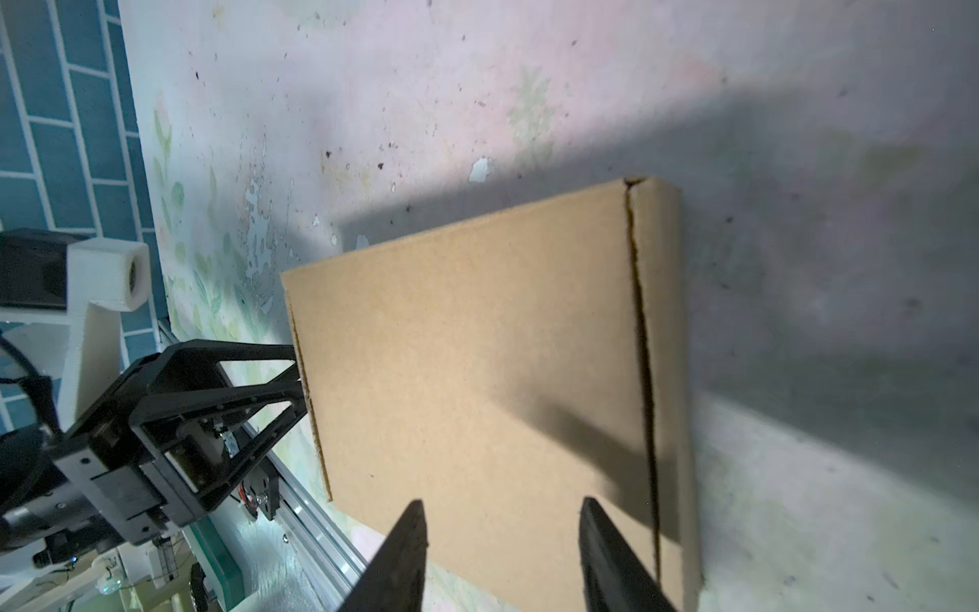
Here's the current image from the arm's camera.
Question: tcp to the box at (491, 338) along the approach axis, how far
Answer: 0.043 metres.

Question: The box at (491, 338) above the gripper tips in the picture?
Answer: Yes.

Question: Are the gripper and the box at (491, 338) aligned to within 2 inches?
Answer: yes

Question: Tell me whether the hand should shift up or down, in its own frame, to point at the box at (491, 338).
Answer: Up.

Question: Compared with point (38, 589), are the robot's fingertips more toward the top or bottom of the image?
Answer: Top.

